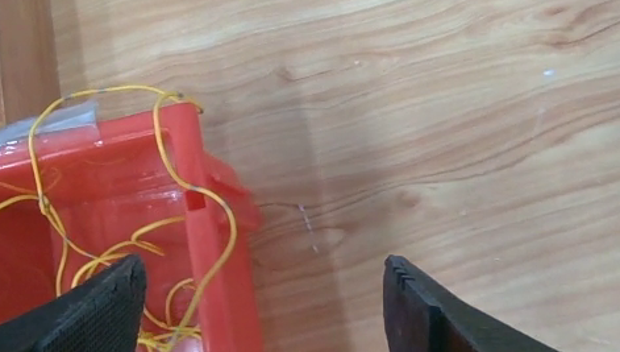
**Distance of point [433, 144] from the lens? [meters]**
0.258

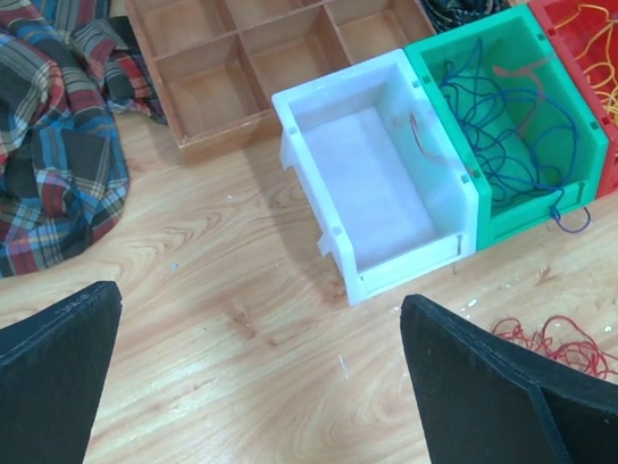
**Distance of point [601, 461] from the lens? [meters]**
0.065

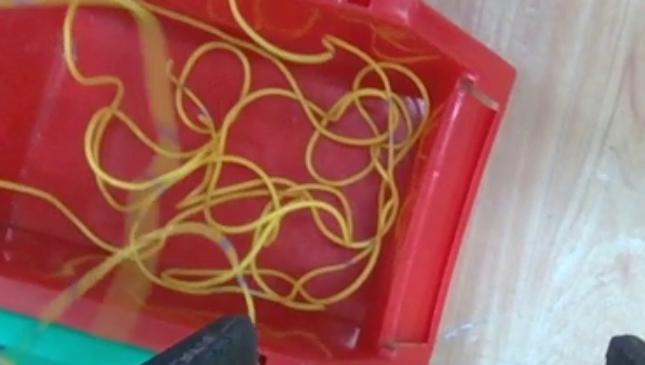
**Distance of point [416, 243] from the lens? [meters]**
0.255

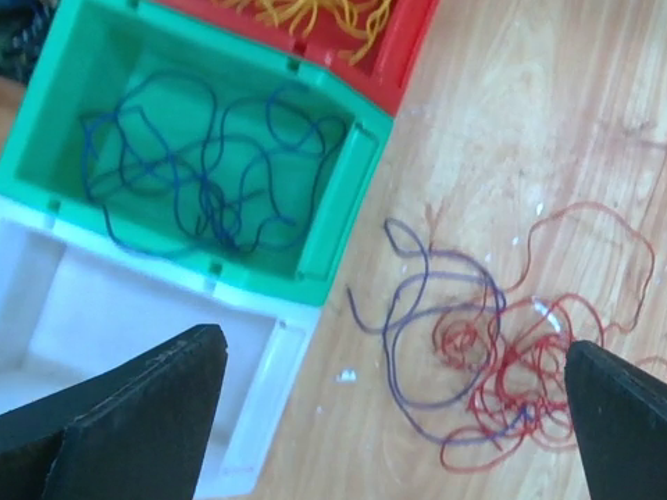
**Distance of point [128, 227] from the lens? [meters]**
0.316

